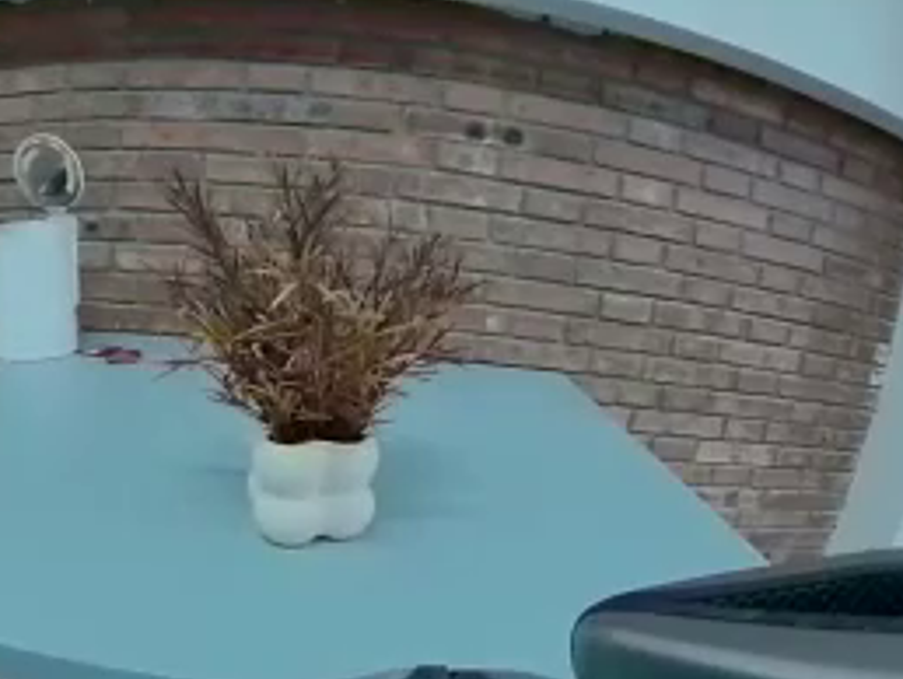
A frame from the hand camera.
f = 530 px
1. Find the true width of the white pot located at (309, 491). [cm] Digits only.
8.6
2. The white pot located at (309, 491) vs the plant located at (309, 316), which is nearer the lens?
plant
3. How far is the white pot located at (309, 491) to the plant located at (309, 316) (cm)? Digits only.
12.3
